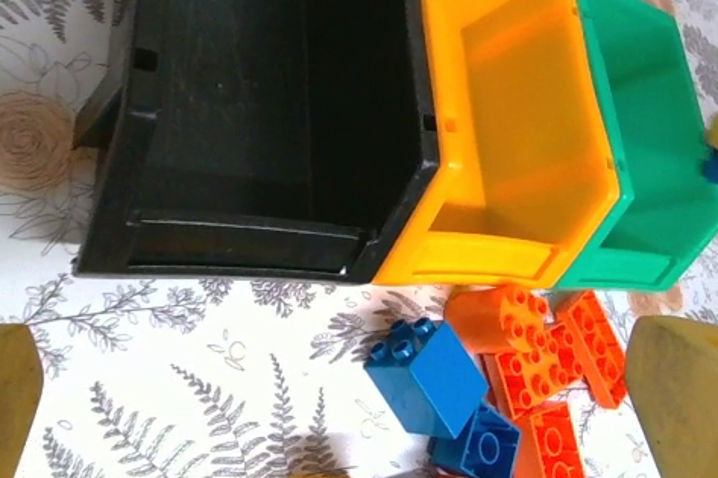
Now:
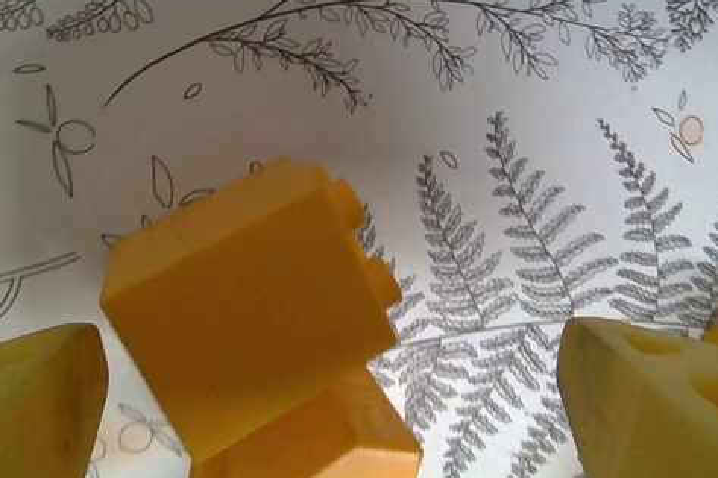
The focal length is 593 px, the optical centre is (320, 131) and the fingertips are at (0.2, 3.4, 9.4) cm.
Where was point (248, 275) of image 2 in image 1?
out of view
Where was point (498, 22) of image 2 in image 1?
[84, 324]
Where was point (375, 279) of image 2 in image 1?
out of view
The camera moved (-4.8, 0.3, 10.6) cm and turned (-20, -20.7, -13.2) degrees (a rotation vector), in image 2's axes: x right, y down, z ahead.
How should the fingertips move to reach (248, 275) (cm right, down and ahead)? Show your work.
Same point in image 1: out of view, so can't triangulate
Depth by eye: about 9.1 cm
Right of the camera = (x - centre x) * depth / focal length = (248 - 320) * 9.1 / 593 = -1.1 cm
Down from the camera = (y - centre y) * depth / focal length = (275 - 131) * 9.1 / 593 = 2.2 cm
Offset = (right, down, depth) - fingertips = (-1.1, 2.2, 9.1) - (0.2, 3.4, 9.4) = (-1.3, -1.2, -0.3) cm
If I closed now, would that point be between the fingertips? maybe
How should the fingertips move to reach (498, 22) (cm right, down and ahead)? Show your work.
Same point in image 1: (84, 324)
Lens distortion: small
Without the rotation = (84, 324) rotated by (20, 20.7, 13.2) degrees = (303, 75)
Disparity in x = 303 - 498 = -195 px
Pixels from centre = 303 - 320 = -17 px
Depth = (focal length * move right - pixels from centre * move ahead) / disparity = (593 * (-4.8) - (-17) * 10.6) / (-195) = (-2846.4 - (-180.2)) / (-195) = -2666.2 / (-195) = 13.7 cm
Right of the camera = (x - centre x) * depth / focal length = (498 - 320) * 13.7 / 593 = 4.1 cm
Down from the camera = (y - centre y) * depth / focal length = (22 - 131) * 13.7 / 593 = -2.5 cm
Offset = (right, down, depth) - fingertips = (4.1, -2.5, 13.7) - (0.2, 3.4, 9.4) = (3.9, -5.9, 4.3) cm
If I closed now, would that point be between the fingertips? no
